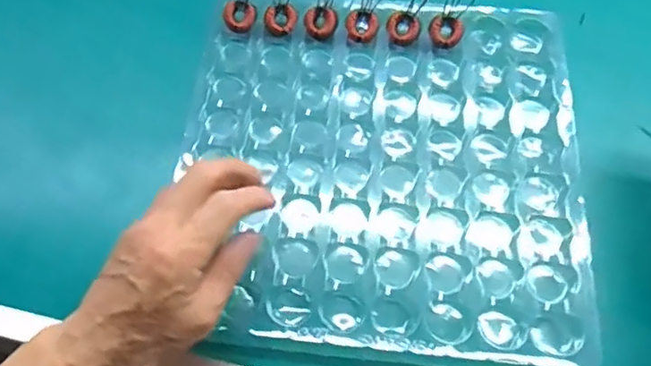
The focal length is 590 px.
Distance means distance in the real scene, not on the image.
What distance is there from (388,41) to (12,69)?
1.019 feet

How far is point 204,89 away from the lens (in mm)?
462

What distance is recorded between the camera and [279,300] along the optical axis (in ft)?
1.277

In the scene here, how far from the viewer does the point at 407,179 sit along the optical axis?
1.464 ft

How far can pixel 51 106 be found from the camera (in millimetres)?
464

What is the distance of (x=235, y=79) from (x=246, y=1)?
0.069 m

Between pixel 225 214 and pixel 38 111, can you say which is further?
pixel 38 111

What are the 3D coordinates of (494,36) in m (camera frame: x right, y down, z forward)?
(0.138, -0.121, 0.502)

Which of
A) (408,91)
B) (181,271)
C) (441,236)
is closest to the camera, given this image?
(181,271)

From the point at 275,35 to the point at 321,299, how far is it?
227 millimetres

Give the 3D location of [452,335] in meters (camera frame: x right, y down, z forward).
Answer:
(0.081, 0.099, 0.393)

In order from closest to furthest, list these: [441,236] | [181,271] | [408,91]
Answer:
[181,271], [441,236], [408,91]

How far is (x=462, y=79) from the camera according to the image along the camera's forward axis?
1.575ft

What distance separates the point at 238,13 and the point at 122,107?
12.4 centimetres

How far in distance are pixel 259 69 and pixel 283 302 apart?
19.4cm

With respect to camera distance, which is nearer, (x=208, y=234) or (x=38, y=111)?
(x=208, y=234)

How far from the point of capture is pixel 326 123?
460 mm

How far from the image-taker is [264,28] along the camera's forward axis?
490mm

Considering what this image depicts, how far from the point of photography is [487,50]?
496 mm

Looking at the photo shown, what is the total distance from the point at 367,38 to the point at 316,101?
0.072m

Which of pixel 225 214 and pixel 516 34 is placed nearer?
pixel 225 214

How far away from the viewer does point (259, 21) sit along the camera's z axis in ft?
1.608

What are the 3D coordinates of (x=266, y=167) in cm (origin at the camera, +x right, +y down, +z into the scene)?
(-4.6, -1.2, 44.8)
